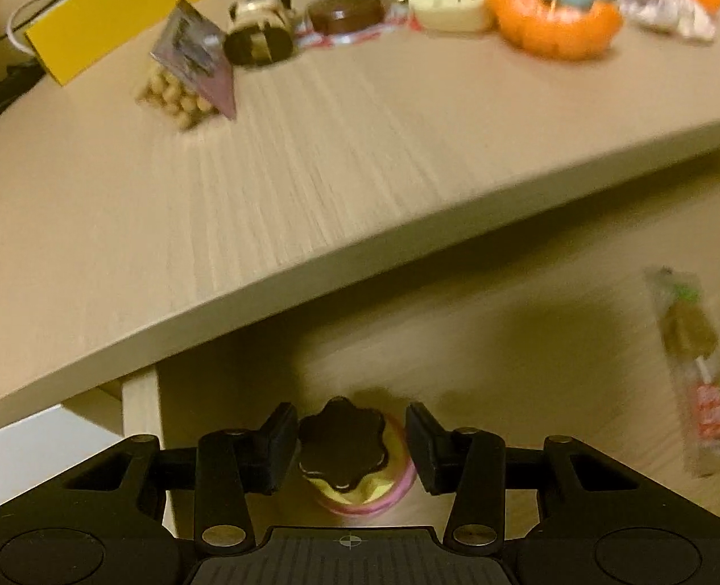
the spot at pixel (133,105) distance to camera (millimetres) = 196
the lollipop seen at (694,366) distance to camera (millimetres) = 175
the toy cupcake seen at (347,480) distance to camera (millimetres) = 118
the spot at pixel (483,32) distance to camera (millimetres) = 159
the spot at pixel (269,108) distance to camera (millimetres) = 152
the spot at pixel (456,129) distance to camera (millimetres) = 124
